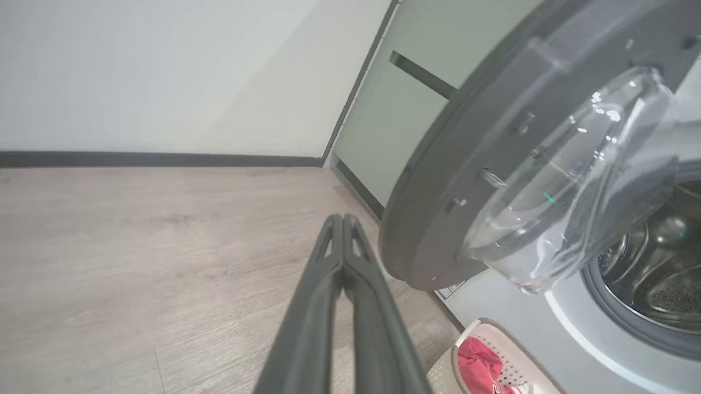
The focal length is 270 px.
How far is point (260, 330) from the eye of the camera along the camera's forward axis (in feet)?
1.792

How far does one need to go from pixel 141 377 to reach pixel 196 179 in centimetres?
55.8

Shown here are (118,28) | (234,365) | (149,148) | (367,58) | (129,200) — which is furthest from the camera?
(367,58)

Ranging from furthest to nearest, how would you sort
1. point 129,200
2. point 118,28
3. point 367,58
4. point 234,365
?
1. point 367,58
2. point 129,200
3. point 118,28
4. point 234,365

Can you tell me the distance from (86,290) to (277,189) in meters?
0.564

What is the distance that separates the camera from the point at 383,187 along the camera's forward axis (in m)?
0.938

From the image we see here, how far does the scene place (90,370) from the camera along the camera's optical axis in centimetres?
38.8

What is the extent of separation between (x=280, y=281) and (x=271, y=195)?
34.1 centimetres

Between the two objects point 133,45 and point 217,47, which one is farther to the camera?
point 217,47

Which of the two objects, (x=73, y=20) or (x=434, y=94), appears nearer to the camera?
(x=73, y=20)

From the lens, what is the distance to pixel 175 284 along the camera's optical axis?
1.791ft

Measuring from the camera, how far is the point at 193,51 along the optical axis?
0.646m

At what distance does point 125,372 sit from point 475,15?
1.020 metres

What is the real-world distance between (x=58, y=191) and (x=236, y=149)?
0.461 m

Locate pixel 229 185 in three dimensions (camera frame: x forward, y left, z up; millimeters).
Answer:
(849, 383, 70)

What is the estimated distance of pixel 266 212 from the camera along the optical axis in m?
0.825

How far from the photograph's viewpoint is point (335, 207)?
0.986 meters

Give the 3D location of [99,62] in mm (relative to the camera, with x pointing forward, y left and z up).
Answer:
(571, 565, 326)

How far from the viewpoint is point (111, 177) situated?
69.3 cm

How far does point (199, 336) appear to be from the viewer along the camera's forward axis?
1.611 ft

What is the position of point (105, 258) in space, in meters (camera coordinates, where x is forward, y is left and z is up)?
(0.528, 0.501, -0.105)

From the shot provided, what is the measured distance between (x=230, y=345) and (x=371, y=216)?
0.652 metres
